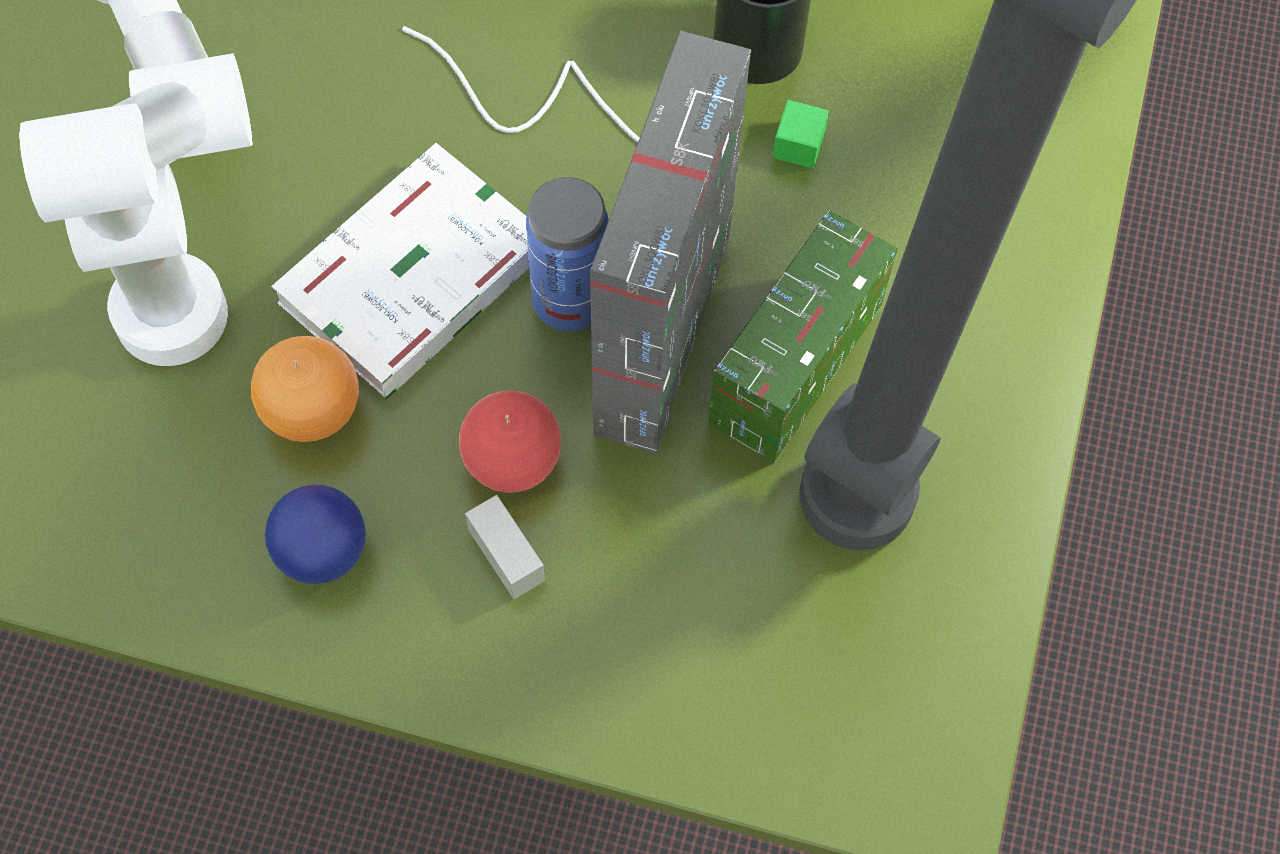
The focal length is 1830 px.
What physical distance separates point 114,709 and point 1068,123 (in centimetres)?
124.6

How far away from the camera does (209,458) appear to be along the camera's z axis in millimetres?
1434

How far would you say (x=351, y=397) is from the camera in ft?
4.610

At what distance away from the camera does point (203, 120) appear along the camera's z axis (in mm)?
1311

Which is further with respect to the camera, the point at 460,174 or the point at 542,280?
the point at 460,174

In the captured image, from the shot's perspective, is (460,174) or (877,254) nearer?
(877,254)

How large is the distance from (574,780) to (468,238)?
448 millimetres

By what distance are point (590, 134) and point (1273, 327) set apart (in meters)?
1.142

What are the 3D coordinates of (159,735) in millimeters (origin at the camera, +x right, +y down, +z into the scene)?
(-547, 351, 2082)

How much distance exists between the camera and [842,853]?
4.316 feet

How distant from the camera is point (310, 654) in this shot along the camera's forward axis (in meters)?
1.369

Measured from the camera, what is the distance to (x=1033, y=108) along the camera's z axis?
3.170 feet

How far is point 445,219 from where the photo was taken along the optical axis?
1.494 metres

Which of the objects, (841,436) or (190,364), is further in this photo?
(190,364)

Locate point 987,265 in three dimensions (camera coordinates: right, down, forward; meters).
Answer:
(0.210, -0.097, 1.103)

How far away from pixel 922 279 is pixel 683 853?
1.085 m

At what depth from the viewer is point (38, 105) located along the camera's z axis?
5.146 feet
